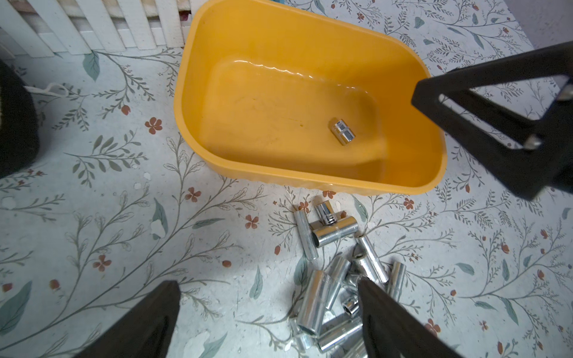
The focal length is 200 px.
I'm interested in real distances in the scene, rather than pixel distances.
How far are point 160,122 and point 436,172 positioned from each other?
27.0 cm

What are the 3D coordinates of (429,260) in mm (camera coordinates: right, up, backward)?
(174, -87, -225)

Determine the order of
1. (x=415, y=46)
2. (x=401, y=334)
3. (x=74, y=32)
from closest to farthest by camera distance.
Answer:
1. (x=401, y=334)
2. (x=74, y=32)
3. (x=415, y=46)

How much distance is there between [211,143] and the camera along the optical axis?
21.0 cm

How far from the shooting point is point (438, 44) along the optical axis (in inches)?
13.14

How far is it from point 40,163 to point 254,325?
0.229m

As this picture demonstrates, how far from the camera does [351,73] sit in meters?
0.251

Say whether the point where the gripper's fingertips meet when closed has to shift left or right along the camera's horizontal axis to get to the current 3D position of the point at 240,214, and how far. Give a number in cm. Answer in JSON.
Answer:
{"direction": "left", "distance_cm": 3.3}

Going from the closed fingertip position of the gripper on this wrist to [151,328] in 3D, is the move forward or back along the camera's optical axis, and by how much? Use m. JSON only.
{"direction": "back", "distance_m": 0.022}

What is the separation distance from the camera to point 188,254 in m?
0.180

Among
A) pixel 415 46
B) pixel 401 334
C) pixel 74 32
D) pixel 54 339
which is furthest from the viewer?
pixel 415 46

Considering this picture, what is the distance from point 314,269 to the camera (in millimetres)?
199

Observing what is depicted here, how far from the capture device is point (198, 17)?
174mm

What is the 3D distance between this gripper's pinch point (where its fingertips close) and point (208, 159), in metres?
0.092

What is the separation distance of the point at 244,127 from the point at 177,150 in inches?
2.82

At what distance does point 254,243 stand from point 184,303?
0.073 m

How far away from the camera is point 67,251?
163mm

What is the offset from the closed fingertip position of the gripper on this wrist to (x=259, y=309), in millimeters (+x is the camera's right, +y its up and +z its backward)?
(-13, -60, -84)

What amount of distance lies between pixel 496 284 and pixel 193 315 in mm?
333

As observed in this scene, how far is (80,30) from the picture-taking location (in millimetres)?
195

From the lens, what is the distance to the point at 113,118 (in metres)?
0.197

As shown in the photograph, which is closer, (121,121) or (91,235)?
(91,235)

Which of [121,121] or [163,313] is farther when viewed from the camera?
[121,121]

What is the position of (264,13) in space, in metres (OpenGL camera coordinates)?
(-0.009, 0.151, -0.198)

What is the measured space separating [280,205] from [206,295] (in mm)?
100

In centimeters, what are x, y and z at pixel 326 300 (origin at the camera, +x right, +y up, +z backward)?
(4.6, -10.2, -17.6)

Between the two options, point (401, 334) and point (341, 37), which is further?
point (341, 37)
